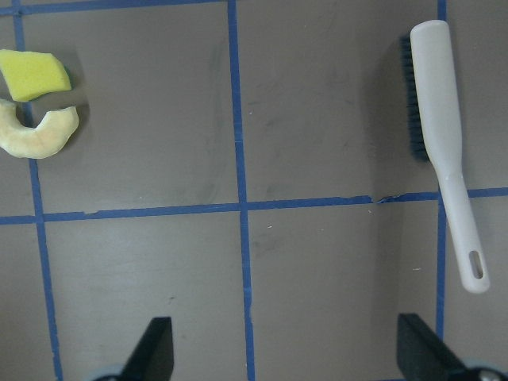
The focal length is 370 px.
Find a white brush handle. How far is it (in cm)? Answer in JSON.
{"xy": [431, 41], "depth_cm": 36.6}
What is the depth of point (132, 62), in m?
0.42
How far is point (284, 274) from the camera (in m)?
0.45
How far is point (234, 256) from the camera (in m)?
0.45
